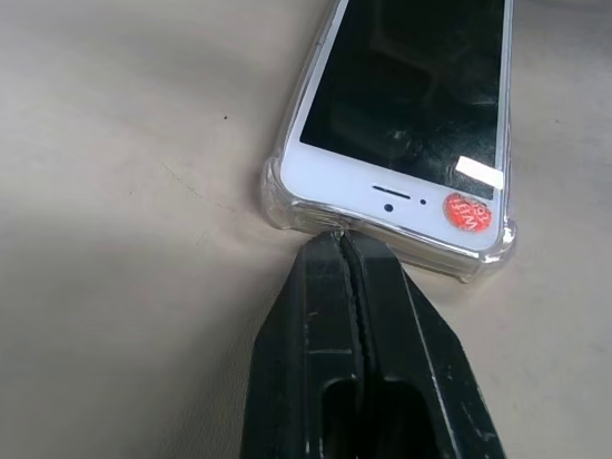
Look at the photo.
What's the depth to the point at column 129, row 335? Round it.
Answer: 9 cm.
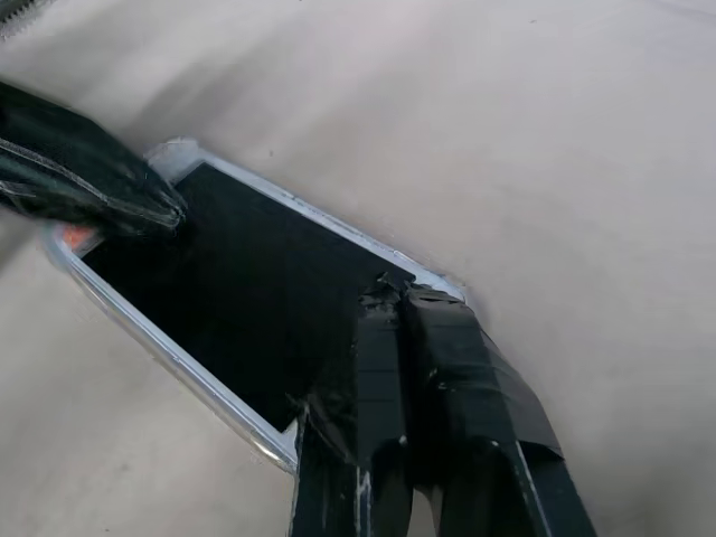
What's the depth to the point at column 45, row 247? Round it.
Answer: 13 cm.
